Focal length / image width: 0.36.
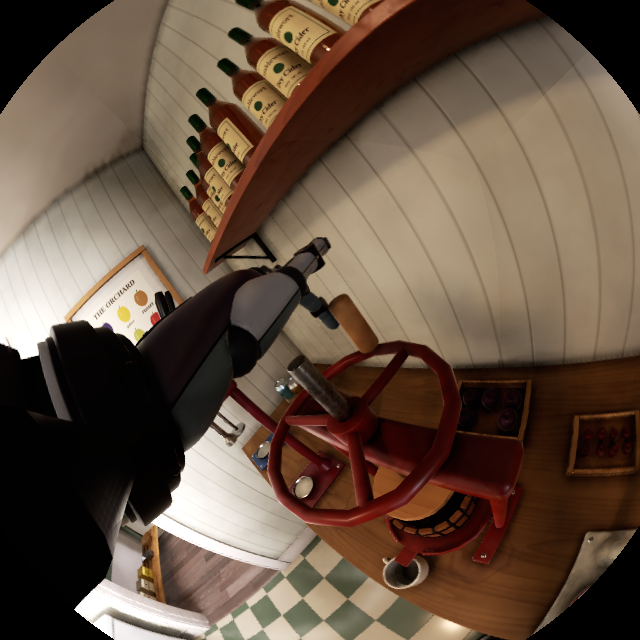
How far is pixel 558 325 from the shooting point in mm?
299

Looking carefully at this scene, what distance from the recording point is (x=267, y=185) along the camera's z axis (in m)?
0.39

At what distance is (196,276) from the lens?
0.96 metres

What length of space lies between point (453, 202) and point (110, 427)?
46.9cm

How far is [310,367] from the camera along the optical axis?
0.14m

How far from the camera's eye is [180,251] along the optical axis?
0.92 m

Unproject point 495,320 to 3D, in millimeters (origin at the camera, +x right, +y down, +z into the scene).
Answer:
(400, 1, 416)

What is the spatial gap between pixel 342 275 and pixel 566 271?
0.56 meters

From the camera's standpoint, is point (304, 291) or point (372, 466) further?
point (372, 466)

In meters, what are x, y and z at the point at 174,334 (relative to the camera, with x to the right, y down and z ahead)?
(-0.046, 0.005, 0.062)

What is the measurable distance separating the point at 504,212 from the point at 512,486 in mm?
401

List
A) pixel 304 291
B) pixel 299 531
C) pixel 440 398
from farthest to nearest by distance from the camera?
1. pixel 299 531
2. pixel 440 398
3. pixel 304 291

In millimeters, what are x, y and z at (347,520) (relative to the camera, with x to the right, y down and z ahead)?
(15, 108, 89)

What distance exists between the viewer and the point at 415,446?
12.5 centimetres

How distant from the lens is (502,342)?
0.43 meters

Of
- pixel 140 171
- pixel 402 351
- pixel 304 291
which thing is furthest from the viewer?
pixel 140 171

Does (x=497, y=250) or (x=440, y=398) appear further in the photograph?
(x=440, y=398)

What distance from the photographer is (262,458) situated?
0.77 metres

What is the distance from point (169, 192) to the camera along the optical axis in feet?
2.91

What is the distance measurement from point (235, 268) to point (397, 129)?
3.064ft

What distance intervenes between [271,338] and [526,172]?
430 millimetres

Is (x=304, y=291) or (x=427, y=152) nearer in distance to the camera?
(x=304, y=291)

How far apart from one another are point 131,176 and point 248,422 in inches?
57.15
